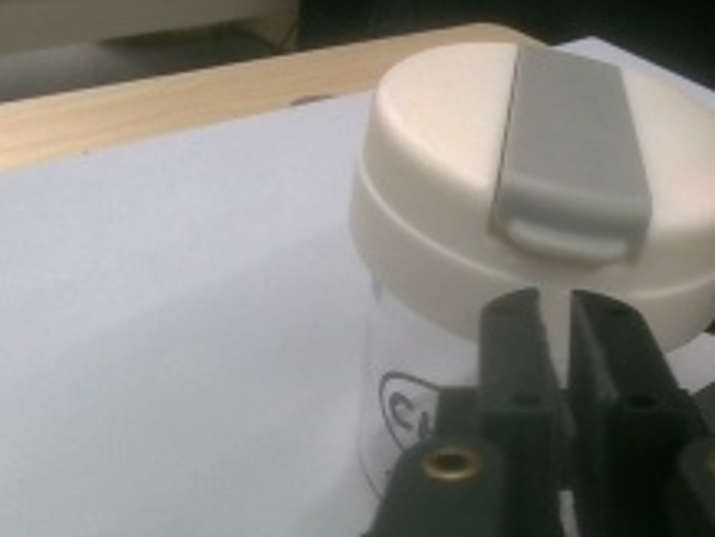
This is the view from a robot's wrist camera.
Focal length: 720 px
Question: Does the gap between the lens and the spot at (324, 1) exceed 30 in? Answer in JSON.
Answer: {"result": true}

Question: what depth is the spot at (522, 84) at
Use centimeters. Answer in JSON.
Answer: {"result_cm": 14.8}

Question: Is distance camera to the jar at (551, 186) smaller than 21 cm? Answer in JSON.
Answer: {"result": true}

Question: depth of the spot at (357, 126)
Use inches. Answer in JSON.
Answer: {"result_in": 15.3}

